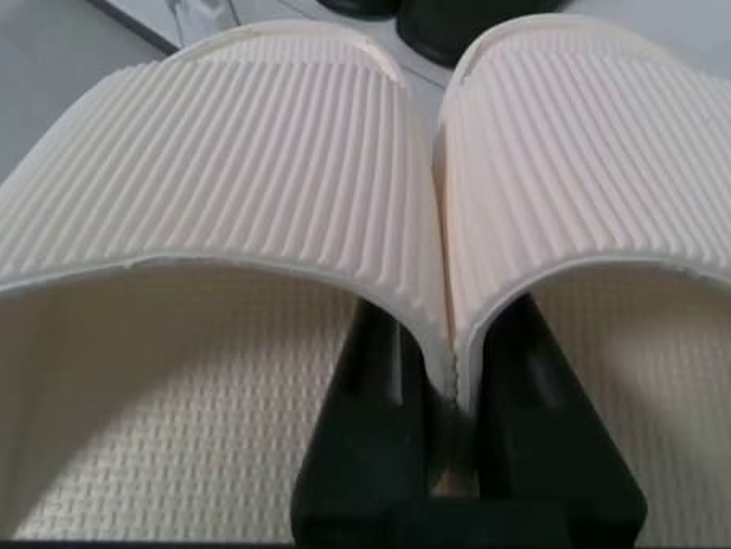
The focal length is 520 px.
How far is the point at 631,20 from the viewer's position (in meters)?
0.308

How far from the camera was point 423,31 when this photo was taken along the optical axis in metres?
0.319

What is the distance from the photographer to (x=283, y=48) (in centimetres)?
17.0

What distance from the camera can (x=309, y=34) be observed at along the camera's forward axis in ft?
0.588

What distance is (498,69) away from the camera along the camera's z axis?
0.139m
